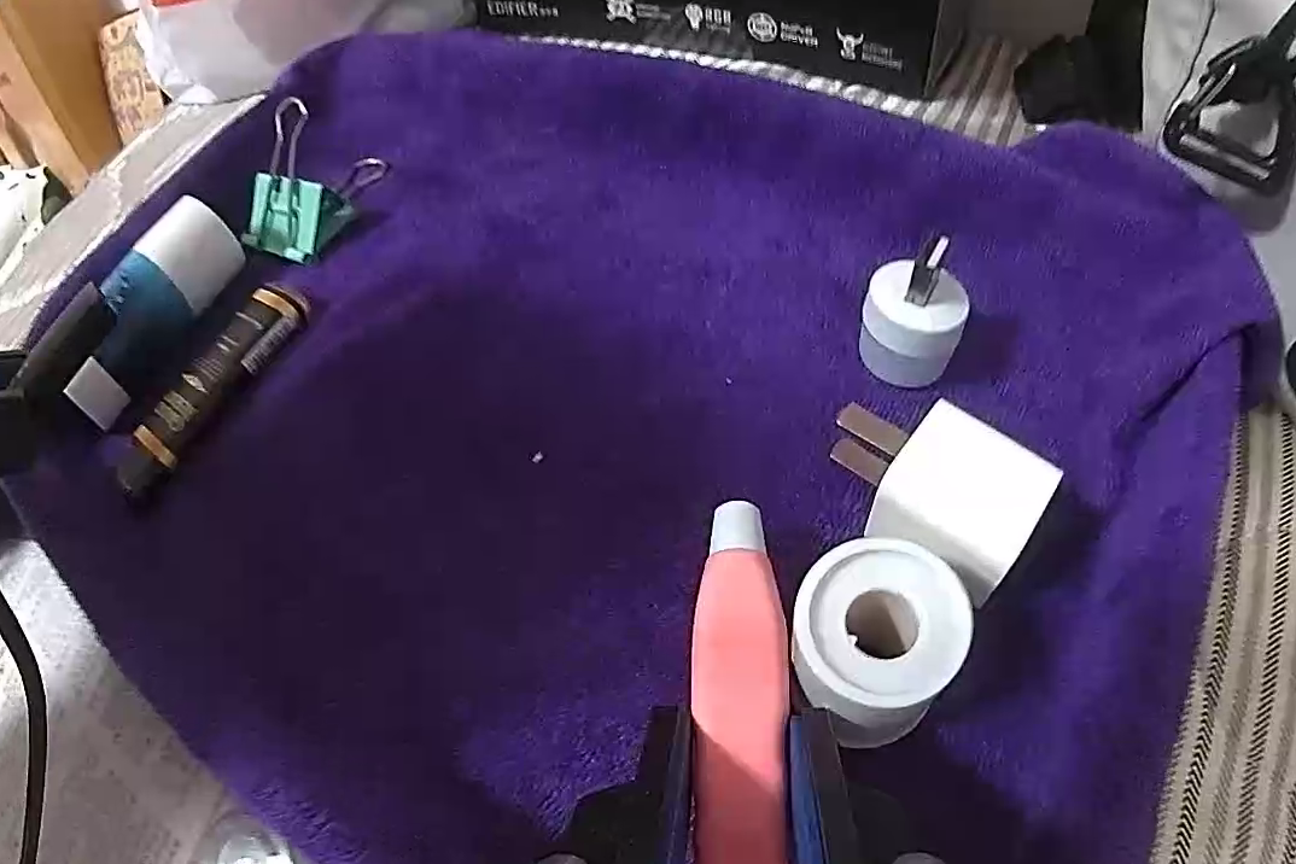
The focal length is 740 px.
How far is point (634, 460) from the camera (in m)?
0.163
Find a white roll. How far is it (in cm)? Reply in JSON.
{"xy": [881, 622], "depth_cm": 12.3}
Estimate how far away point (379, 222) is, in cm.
20.6
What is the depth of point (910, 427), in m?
0.165
